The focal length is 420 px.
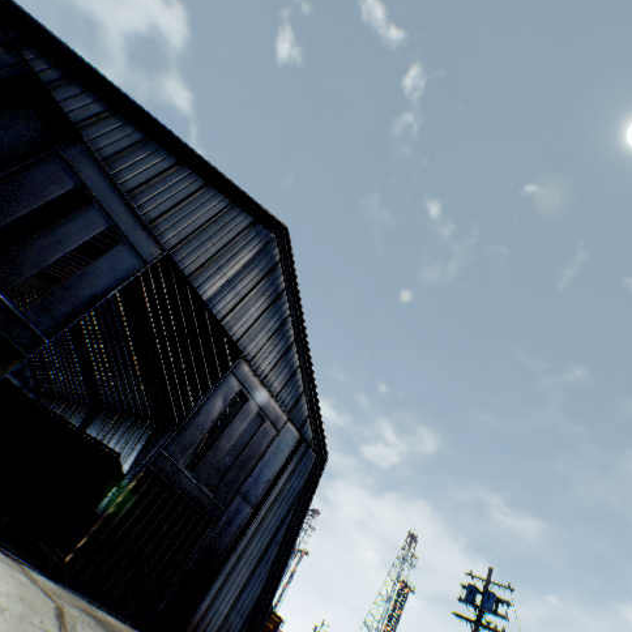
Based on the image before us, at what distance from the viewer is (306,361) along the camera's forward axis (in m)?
23.2

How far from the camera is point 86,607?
12.8 metres

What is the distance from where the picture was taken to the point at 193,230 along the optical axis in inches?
730

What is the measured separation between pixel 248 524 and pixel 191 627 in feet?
14.7

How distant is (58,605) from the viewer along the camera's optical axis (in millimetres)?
10393

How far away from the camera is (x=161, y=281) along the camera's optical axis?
102 ft

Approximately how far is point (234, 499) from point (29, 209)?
13822 millimetres

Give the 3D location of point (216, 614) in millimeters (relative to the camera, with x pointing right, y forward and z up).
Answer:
(-4469, 18215, -13354)

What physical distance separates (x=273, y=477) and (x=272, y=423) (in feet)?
9.23

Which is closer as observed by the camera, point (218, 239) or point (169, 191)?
point (169, 191)

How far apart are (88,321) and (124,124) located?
29.2m

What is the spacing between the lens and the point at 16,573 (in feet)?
35.6

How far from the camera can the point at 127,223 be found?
1628 centimetres

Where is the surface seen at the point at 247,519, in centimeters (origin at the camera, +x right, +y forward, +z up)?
(-329, 1975, -979)

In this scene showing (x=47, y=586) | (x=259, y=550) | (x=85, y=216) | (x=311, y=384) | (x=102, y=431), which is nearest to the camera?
(x=47, y=586)

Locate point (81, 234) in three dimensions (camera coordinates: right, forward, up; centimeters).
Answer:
(-802, 1509, 274)

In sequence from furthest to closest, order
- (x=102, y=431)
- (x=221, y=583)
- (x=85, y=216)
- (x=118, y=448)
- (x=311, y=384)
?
1. (x=102, y=431)
2. (x=118, y=448)
3. (x=311, y=384)
4. (x=221, y=583)
5. (x=85, y=216)

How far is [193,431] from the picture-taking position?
17771 millimetres

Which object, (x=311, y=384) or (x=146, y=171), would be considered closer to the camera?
(x=146, y=171)

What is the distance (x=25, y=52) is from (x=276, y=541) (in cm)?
2216

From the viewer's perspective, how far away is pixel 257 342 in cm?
2084

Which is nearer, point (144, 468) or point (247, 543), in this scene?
point (144, 468)

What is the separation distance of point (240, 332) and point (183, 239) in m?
4.85
